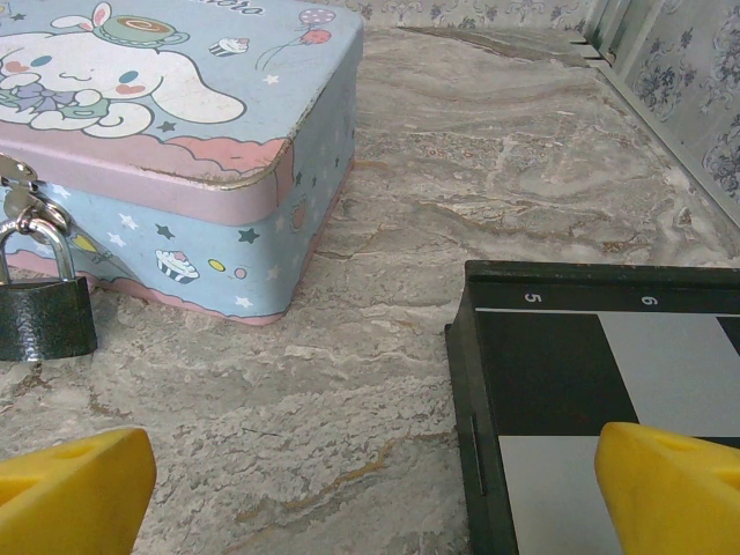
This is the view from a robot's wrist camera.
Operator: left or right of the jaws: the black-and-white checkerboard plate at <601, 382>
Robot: right
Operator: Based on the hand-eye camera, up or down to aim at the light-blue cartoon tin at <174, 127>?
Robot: up
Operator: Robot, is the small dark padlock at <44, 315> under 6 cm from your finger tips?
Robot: no
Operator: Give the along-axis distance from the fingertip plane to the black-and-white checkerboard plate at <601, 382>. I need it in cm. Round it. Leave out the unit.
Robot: 3
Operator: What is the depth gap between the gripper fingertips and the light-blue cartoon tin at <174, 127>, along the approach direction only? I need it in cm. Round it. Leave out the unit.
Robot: 8
